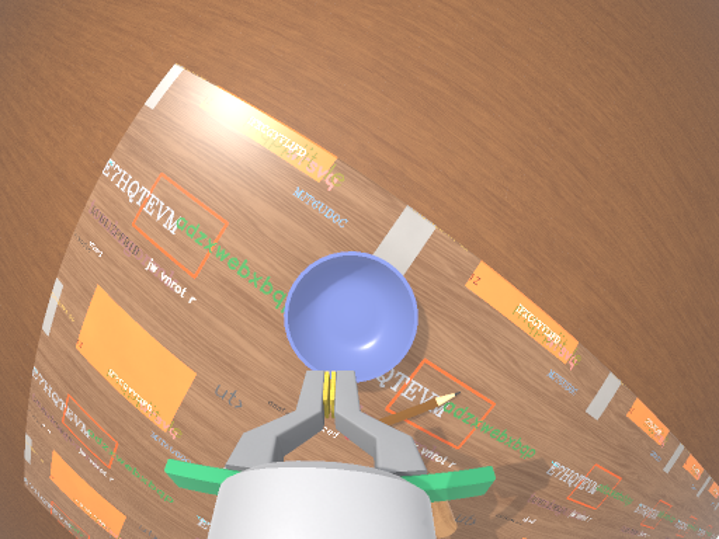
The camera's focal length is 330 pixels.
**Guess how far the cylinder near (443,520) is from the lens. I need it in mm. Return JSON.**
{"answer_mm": 237}

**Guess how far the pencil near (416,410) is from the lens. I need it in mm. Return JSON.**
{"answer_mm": 274}

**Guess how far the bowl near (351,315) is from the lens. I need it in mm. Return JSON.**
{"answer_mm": 274}

